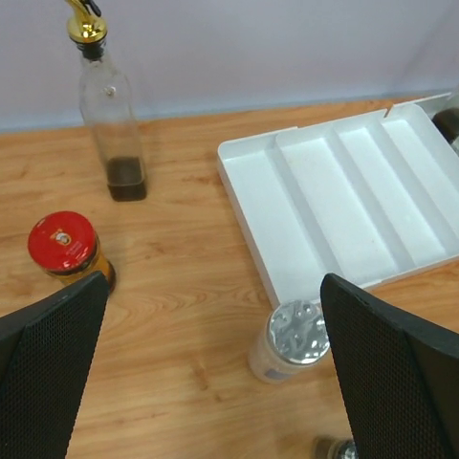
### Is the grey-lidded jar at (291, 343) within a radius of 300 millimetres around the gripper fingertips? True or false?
True.

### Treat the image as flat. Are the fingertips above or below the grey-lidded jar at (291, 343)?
Above.

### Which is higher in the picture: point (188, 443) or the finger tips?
The finger tips.

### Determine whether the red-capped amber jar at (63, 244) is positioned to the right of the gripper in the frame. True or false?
False.

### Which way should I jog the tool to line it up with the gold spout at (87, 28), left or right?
left

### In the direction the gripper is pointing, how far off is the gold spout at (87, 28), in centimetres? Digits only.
27.2

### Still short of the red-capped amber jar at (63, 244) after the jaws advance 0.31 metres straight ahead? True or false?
False.

